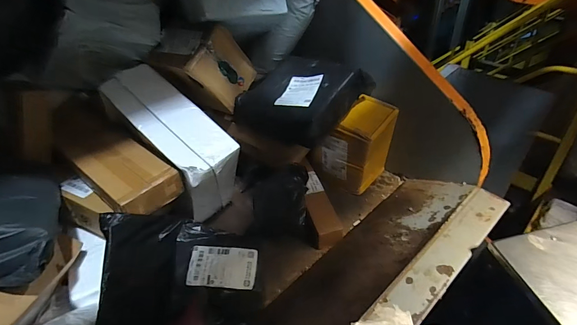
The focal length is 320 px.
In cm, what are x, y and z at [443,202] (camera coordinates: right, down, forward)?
(33.8, 8.6, 70.4)

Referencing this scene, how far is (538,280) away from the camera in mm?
504

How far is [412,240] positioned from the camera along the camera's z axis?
63.1cm

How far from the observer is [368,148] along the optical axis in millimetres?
732

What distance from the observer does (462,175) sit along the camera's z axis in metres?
0.737

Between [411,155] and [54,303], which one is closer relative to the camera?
[54,303]

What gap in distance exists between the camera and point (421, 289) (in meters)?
0.548

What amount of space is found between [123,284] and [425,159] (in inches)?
27.91

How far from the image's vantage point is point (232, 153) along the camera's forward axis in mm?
640

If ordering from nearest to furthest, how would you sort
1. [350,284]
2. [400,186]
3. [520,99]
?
[350,284], [400,186], [520,99]

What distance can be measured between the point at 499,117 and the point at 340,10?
96.1 centimetres

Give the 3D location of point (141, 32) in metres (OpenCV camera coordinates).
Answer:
(-0.285, -0.251, 0.627)

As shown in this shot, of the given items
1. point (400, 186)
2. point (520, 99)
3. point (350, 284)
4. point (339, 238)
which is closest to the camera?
point (350, 284)

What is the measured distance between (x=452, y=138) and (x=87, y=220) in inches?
31.35

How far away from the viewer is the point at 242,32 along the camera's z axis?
726mm

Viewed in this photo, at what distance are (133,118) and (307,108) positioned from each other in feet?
1.124

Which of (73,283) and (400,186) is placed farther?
(400,186)

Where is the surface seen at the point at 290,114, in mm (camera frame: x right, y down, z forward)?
(4, -98, 660)

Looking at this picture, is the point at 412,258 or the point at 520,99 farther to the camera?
the point at 520,99

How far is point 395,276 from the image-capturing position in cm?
56.4

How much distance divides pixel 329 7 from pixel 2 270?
799mm

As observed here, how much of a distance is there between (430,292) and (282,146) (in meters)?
0.402

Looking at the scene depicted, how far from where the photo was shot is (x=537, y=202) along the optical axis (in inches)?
63.00
